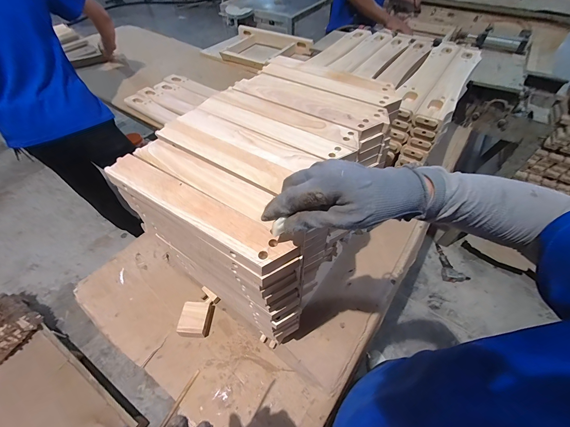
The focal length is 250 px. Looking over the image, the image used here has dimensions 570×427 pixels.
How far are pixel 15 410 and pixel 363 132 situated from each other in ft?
5.122

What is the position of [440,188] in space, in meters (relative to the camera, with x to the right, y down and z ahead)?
(0.144, -0.023, 0.234)

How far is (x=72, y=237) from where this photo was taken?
160.1 centimetres

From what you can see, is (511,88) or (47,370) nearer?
(511,88)

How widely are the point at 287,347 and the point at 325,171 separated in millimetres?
426

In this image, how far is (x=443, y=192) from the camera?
233 mm

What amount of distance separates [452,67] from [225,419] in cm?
106.0

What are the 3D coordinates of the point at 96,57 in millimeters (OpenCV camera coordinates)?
(-1039, -859, 1395)

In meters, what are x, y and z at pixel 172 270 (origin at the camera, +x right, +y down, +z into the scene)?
(-0.277, 0.141, 0.624)

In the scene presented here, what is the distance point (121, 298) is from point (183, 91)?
0.889 m

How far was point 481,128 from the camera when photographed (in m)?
1.044

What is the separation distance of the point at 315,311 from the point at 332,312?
1.50 inches

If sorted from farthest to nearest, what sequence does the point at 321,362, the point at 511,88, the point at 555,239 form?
the point at 511,88, the point at 321,362, the point at 555,239

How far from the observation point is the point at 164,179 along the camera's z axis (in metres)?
0.338

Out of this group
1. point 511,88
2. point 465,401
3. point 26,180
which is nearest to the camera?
point 465,401

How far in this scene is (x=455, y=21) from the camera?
146.3 centimetres

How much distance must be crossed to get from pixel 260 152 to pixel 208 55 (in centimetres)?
129.7

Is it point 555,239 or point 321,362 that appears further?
point 321,362

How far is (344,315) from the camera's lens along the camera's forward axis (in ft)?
1.780

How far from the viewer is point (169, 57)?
4.379 feet

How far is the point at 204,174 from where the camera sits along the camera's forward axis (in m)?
0.342

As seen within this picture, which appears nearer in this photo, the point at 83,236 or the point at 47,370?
the point at 47,370

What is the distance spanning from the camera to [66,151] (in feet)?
3.155
